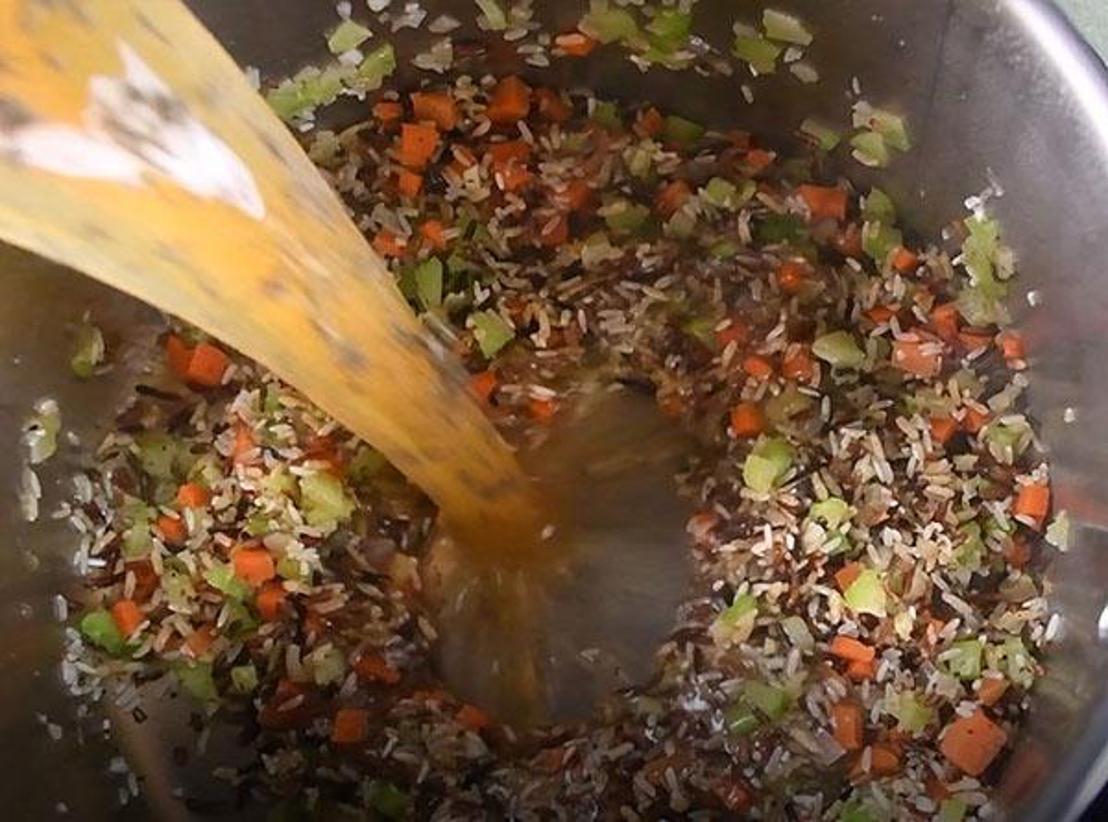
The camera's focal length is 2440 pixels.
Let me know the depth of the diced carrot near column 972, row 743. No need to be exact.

The diced carrot near column 972, row 743 sits about 51 centimetres away.

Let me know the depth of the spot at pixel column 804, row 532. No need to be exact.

The spot at pixel column 804, row 532 sits about 54 centimetres away.

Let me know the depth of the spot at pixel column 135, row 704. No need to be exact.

The spot at pixel column 135, row 704 sits about 55 centimetres away.

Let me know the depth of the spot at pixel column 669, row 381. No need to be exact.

The spot at pixel column 669, row 381 sits about 56 centimetres away.

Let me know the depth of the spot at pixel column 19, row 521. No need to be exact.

The spot at pixel column 19, row 521 sits about 54 centimetres away.

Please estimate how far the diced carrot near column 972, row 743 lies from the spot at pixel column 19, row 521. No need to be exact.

Around 21 centimetres.

